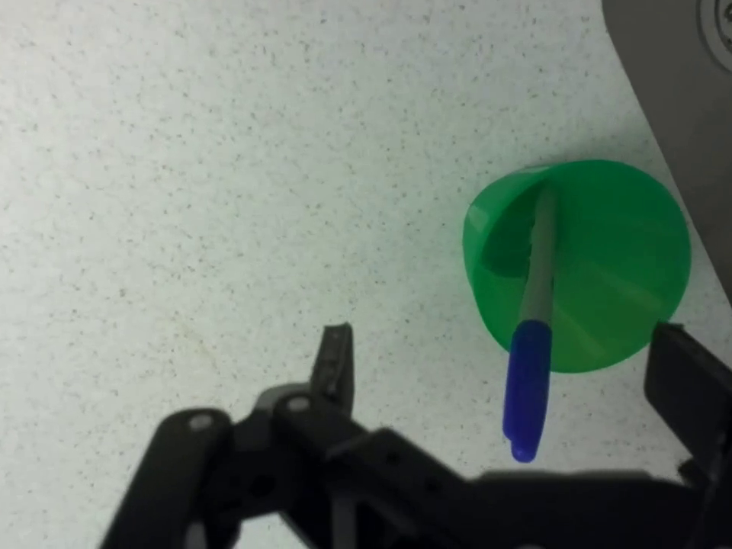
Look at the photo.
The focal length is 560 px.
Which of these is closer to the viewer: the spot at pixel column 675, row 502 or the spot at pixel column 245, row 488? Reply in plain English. From the camera's viewpoint, the closer of the spot at pixel column 675, row 502 and the spot at pixel column 245, row 488 is the spot at pixel column 675, row 502.
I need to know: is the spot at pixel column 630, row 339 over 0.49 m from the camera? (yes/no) no
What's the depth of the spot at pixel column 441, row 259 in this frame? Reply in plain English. The camera sees the spot at pixel column 441, row 259 at a depth of 0.273 m.
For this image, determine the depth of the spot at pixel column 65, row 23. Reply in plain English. The range from the camera to the spot at pixel column 65, row 23 is 0.237 m.
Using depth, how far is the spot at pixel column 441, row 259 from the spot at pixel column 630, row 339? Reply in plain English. From the spot at pixel column 441, row 259 to the spot at pixel column 630, row 339 it is 0.095 m.
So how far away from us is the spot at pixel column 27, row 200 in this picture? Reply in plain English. The camera sees the spot at pixel column 27, row 200 at a depth of 0.256 m.
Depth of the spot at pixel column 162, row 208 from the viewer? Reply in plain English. The range from the camera to the spot at pixel column 162, row 208 is 0.260 m.
